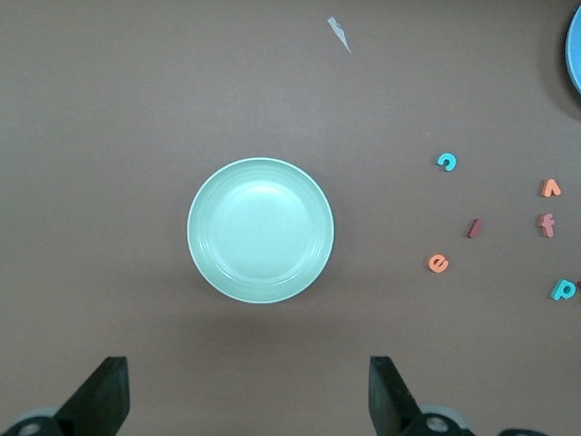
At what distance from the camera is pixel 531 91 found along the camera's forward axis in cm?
57.3

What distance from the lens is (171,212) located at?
0.565 meters

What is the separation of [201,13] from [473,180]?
1.448 feet

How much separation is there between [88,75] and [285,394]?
1.735 feet

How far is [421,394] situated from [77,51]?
68.8cm

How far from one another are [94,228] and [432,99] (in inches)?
19.85

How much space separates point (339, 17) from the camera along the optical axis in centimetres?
55.1

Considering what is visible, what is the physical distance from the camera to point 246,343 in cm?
58.7

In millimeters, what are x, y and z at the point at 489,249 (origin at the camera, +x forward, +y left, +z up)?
(591, -284, -44)

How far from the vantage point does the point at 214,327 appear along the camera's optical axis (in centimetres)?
58.2

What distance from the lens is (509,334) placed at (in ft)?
1.978

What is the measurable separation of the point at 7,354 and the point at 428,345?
609 mm

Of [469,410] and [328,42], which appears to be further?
[469,410]

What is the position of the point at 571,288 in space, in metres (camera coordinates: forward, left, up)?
(0.593, -0.399, -0.100)

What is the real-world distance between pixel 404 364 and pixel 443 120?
1.158 feet

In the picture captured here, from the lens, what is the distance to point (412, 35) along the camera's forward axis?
0.558 metres

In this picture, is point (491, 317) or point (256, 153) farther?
point (491, 317)

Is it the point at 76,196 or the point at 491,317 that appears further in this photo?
the point at 491,317

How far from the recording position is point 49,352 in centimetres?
57.5

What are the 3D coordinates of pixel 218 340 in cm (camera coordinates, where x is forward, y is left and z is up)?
(58.4, 10.4, -17.6)

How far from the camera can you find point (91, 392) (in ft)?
0.397
